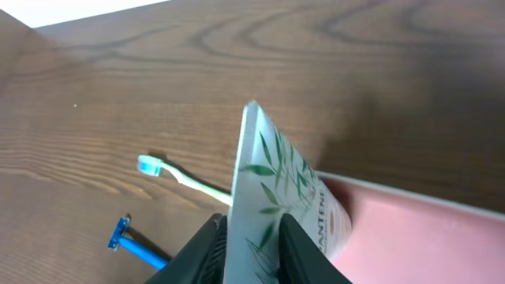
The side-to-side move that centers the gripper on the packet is 1.0 centimeters right.
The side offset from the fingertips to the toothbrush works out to 13.4 centimeters left.
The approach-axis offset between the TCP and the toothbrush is 22.7 centimeters.
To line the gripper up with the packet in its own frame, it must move 1.6 centimeters up.
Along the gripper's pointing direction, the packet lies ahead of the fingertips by 0.7 centimeters.
